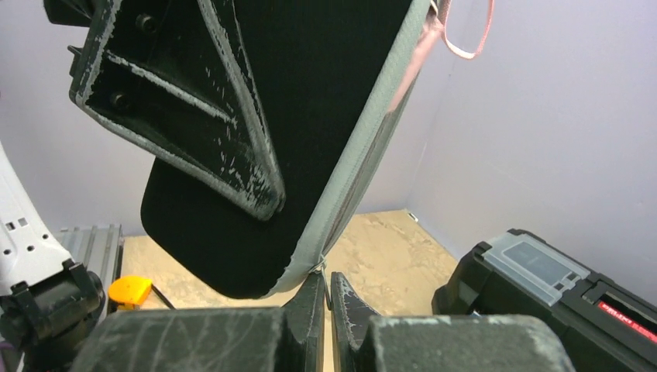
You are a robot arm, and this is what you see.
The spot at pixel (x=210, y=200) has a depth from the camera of 131 mm.
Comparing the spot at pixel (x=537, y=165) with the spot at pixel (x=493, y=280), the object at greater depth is the spot at pixel (x=537, y=165).
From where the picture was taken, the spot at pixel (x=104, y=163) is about 621 mm away.
